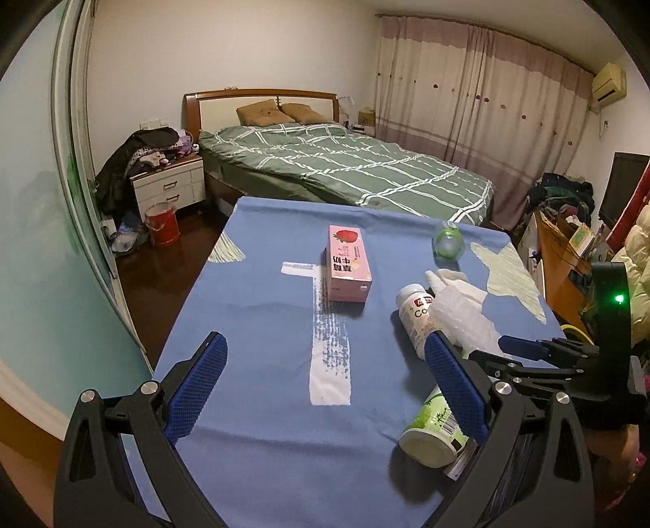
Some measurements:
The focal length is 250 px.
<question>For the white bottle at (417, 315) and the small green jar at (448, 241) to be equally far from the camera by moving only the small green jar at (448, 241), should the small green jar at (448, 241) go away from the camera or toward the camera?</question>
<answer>Toward the camera</answer>
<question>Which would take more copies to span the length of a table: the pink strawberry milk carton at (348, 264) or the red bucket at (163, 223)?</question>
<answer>The pink strawberry milk carton</answer>
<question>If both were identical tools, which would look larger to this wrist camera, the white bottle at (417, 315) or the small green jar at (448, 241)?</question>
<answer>The white bottle</answer>
